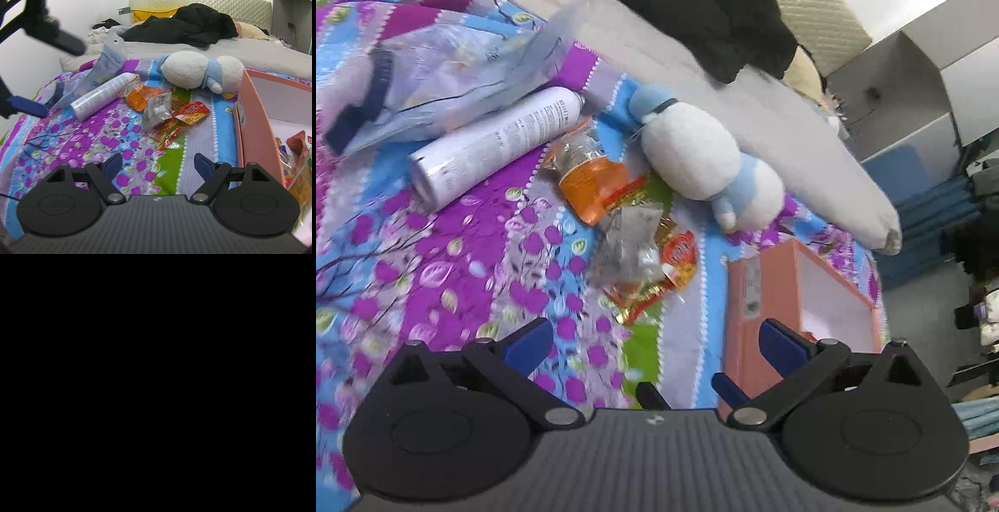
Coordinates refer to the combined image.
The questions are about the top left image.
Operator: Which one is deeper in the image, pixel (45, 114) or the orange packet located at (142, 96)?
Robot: orange packet located at (142, 96)
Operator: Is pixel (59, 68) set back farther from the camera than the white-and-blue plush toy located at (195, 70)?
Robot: yep
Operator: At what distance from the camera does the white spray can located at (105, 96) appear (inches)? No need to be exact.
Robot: 14
